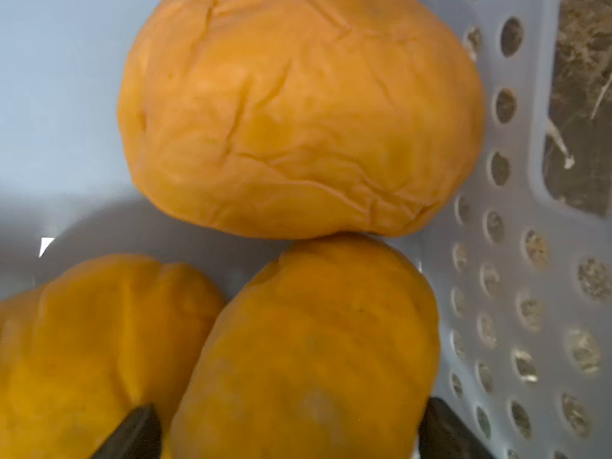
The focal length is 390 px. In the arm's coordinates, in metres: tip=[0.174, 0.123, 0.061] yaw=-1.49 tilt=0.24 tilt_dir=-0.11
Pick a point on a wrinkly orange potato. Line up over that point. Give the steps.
Wrinkly orange potato: pixel (299, 112)
Going straight down, the gripper lands at: (290, 422)
Offset right in the image: about 0.002 m
Offset up in the image: about 0.069 m
Image right, in the arm's axes = (cos(yaw), sin(yaw)) = (cos(-1.49), sin(-1.49)) = (0.081, -0.997)
Image up, in the arm's axes = (-sin(yaw), cos(yaw)) = (0.997, 0.081)
Move = offset right * image right + offset up * image up = 0.002 * (0.081, -0.997) + 0.069 * (0.997, 0.081) = (0.069, 0.004) m
Goal = tip + move = (0.174, 0.123) + (0.069, 0.004) = (0.243, 0.127) m
Distance to move = sqrt(0.069^2 + 0.004^2) = 0.069 m
Lined up before moving (within 0.02 m)? 0.069 >= 0.02, so no
